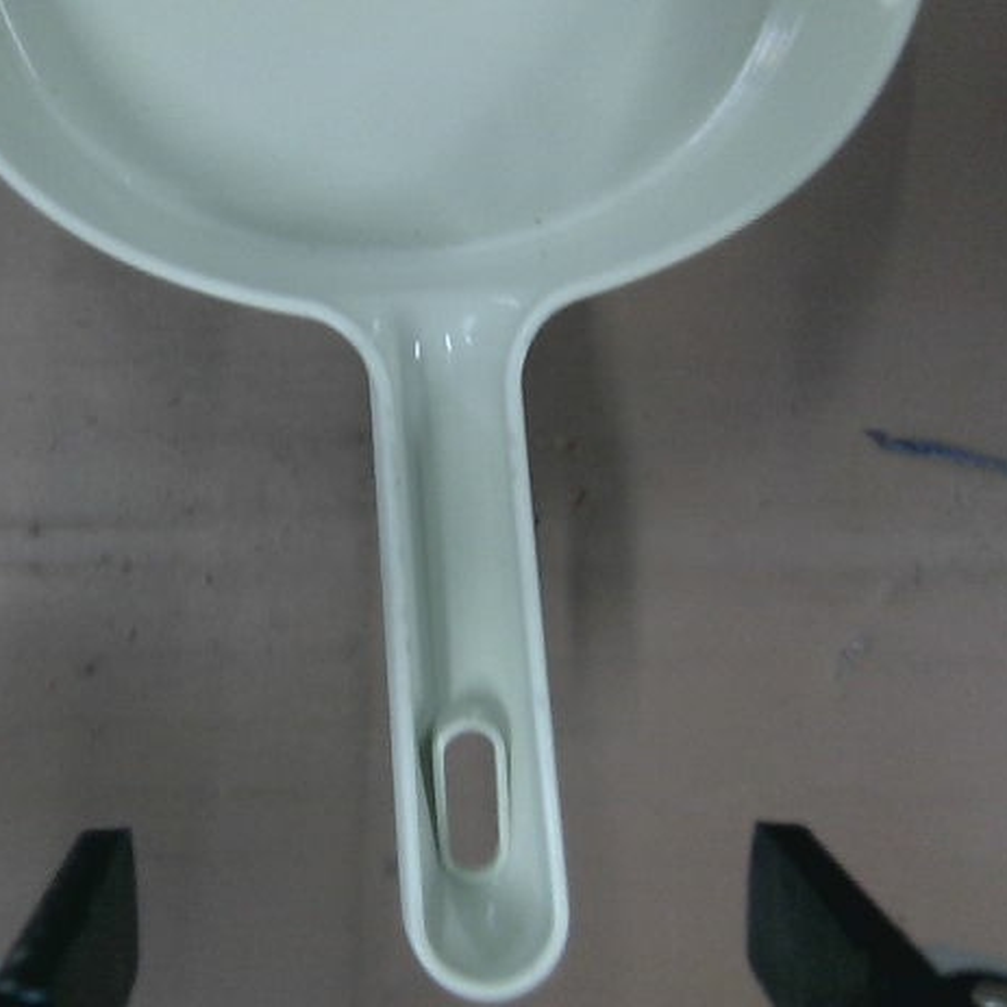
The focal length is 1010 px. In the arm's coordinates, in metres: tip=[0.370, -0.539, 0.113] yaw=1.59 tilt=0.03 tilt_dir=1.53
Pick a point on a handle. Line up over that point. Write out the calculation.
Handle: at (468, 675)
Spot straight below the gripper: (420, 766)
Gap right in the image ≈ 0.010 m
Gap up in the image ≈ 0.017 m
Image right, in the arm's axes = (cos(yaw), sin(yaw)) = (cos(1.59), sin(1.59)) = (-0.019, 1.000)
Image up, in the arm's axes = (-sin(yaw), cos(yaw)) = (-1.000, -0.019)
Move = gap right · image right + gap up · image up = 0.010 · (-0.019, 1.000) + 0.017 · (-1.000, -0.019) = (-0.017, 0.010) m
Goal = tip + move = (0.370, -0.539) + (-0.017, 0.010) = (0.353, -0.529) m
Distance to move = √((-0.017)² + 0.010²) = 0.01972 m
Lined up before moving (within 0.02 m)? 0.01972 < 0.02, so yes
